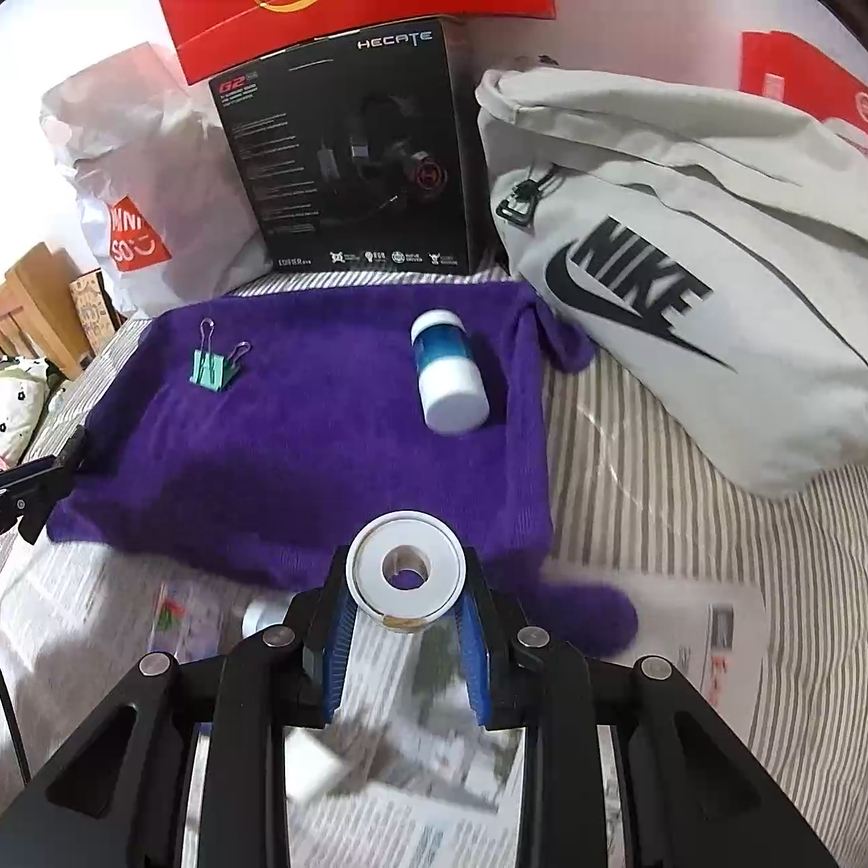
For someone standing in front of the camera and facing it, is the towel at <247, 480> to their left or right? right
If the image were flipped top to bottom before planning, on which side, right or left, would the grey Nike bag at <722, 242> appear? right
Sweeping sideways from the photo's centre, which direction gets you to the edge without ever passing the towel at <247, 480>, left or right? right
